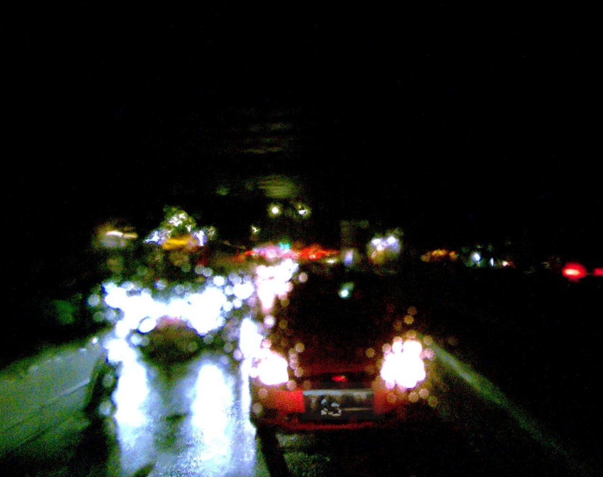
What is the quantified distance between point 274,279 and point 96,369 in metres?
30.9

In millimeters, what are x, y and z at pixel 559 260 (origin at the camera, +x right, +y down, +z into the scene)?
(28363, 2304, 43996)

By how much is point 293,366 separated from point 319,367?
0.23 metres

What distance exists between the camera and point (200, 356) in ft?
26.7

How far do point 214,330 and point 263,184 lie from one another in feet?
37.3

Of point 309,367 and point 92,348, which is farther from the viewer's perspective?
point 92,348

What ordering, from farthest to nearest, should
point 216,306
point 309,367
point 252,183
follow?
point 252,183 → point 216,306 → point 309,367

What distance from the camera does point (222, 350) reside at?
8511 mm

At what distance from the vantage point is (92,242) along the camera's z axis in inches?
869

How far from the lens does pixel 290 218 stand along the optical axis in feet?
246

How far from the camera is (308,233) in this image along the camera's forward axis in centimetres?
7163

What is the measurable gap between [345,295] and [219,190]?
1636cm

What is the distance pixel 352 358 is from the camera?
368 centimetres

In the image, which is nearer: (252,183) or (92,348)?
(92,348)

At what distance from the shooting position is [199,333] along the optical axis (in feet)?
27.6

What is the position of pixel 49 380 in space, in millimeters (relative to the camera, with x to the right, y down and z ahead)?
(-2074, 1171, 3634)

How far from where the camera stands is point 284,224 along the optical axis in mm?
78861

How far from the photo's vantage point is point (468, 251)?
61973mm

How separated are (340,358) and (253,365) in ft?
2.86

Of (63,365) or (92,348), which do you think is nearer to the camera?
(63,365)

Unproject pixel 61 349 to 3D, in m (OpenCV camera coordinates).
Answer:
(-2.23, 1.04, 4.13)

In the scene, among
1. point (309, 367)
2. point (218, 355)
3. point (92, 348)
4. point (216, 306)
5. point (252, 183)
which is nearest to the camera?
point (309, 367)

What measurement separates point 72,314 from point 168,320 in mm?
4048
